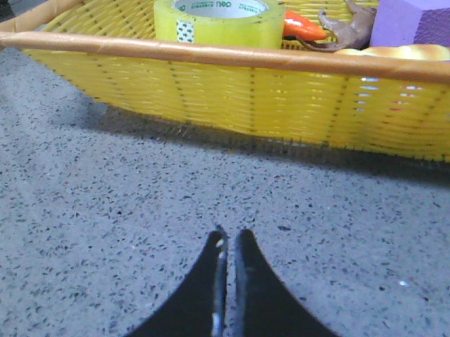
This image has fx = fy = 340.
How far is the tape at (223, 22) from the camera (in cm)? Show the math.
Physical span ~ 10.3 cm
Opposite edges: (155, 24), (283, 24)
Apparent span = 283 - 155 = 128 px
Distance from the camera = focal length * physical span / apparent span = 340 * 10.3 / 128 = 27.4 cm
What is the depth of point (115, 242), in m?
0.168
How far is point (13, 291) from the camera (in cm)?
14.8
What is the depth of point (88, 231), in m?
0.174
